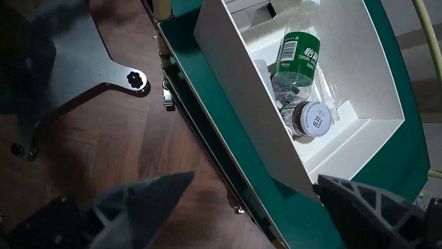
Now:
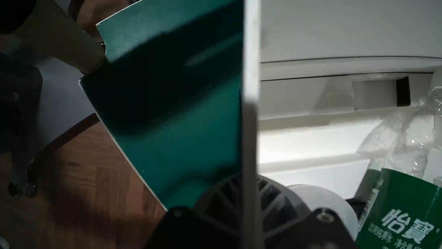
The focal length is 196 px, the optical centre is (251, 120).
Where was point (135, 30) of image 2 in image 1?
[189, 4]
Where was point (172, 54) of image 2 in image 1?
hidden
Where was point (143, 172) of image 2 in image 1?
[188, 72]
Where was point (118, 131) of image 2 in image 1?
[177, 50]
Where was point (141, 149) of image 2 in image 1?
[188, 60]
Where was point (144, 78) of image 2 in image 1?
[192, 27]
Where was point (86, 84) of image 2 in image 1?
[162, 26]
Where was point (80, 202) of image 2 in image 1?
[80, 165]
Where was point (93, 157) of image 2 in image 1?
[96, 123]
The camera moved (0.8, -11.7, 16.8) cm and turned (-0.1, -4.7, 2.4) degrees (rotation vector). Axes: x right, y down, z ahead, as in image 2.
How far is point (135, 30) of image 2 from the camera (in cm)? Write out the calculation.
Same point in image 1: (189, 4)
Lens distortion: too large to triangulate
Estimated depth: about 15.0 cm
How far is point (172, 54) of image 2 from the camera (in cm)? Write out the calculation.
Same point in image 1: hidden, so can't triangulate
Estimated depth: about 15.8 cm
